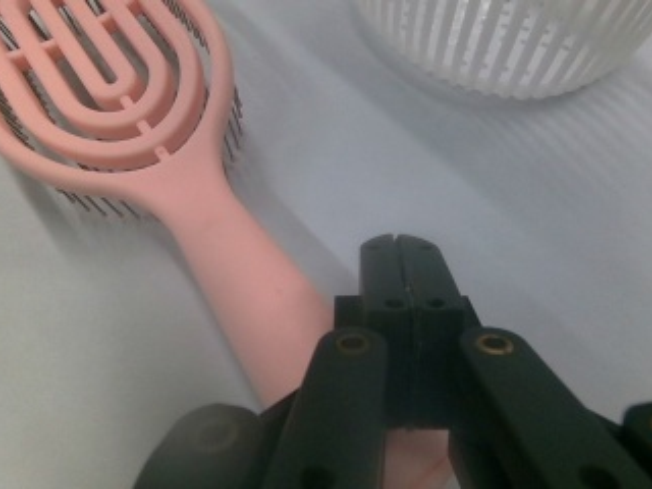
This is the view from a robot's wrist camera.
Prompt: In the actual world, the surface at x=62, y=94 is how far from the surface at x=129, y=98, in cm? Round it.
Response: 2 centimetres

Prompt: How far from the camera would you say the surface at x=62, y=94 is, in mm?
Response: 132 millimetres

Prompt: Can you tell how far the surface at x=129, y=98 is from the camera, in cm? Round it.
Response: 13 centimetres

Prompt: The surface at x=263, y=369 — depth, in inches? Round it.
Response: 3 inches

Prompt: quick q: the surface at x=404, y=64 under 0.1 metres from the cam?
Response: no

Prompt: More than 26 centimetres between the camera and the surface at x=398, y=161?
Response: no

